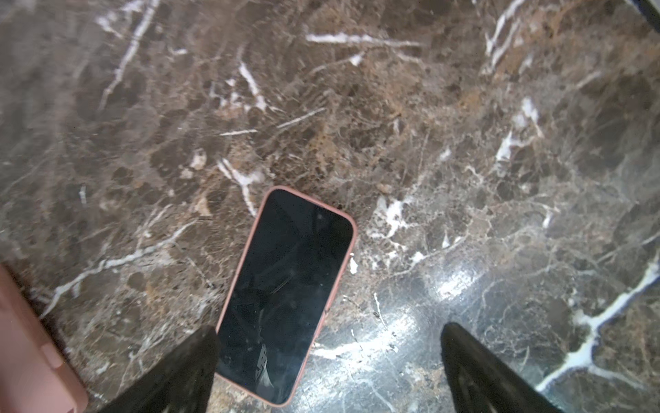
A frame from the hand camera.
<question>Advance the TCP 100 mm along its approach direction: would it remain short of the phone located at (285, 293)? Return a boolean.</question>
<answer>False</answer>
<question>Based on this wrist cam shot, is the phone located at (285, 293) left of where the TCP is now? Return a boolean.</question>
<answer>True</answer>
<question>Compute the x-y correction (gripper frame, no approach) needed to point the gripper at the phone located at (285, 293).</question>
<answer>31 mm left; 46 mm down</answer>
